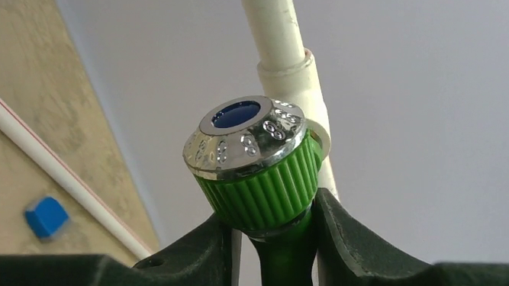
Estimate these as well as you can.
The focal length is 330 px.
<question>Going 300mm along the direction the fingers point: short of the small blue block still? True or false?</question>
<answer>False</answer>
<question>sideways offset the small blue block vs gripper
No need to be exact.</question>
<answer>Left 303mm</answer>
